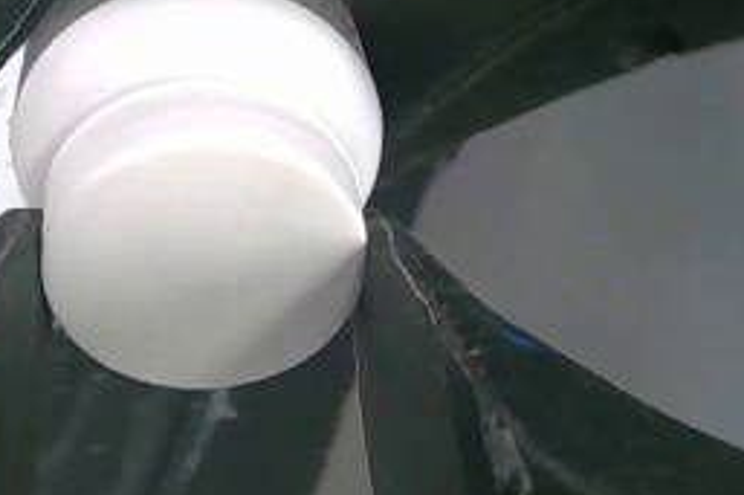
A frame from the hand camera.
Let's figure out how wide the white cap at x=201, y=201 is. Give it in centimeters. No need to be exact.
Roughly 4 cm.
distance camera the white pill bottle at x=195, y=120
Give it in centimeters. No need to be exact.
13 cm, roughly.
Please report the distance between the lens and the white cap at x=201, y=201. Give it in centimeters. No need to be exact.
I'd estimate 13 cm.
